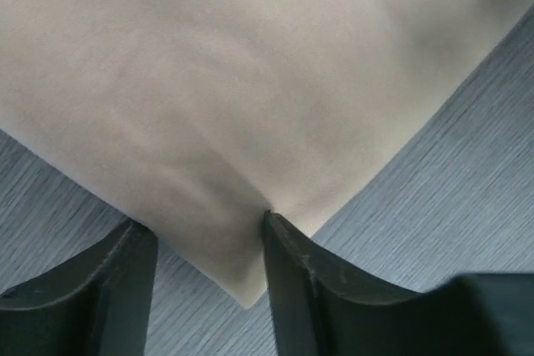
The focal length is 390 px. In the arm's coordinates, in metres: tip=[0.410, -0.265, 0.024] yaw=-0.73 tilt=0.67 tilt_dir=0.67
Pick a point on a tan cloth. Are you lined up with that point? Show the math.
Tan cloth: pixel (213, 77)
Spot straight below the gripper: (208, 218)
Error right in the picture ≈ 0.002 m
Error up in the picture ≈ 0.053 m
Picture right, in the arm's axes = (cos(yaw), sin(yaw)) = (cos(-0.73), sin(-0.73)) = (0.745, -0.667)
Picture up, in the arm's axes = (-sin(yaw), cos(yaw)) = (0.667, 0.745)
Move = error right × picture right + error up × picture up = 0.002 × (0.745, -0.667) + 0.053 × (0.667, 0.745) = (0.037, 0.038) m
Target = tip + move = (0.410, -0.265) + (0.037, 0.038) = (0.447, -0.227) m
Length of the move = √(0.037² + 0.038²) = 0.053 m
Lined up (within 0.02 m)? 0.053 ≥ 0.02, so no
